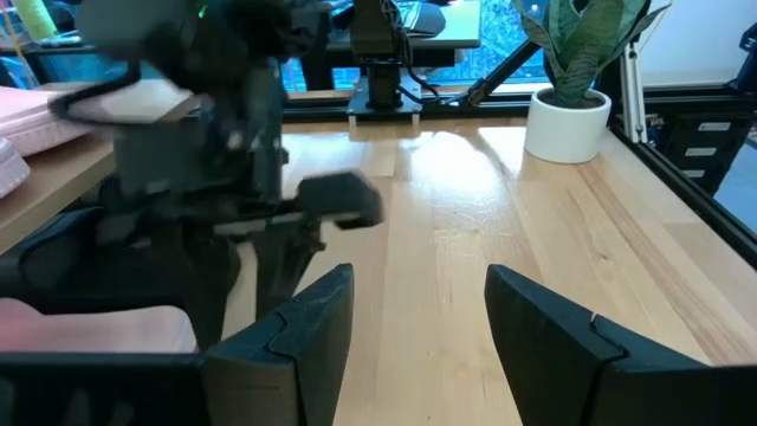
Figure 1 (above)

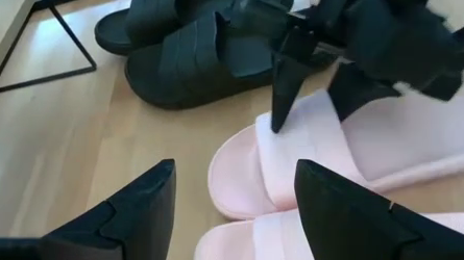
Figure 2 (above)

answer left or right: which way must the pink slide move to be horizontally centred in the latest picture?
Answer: left
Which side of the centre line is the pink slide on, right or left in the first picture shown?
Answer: left
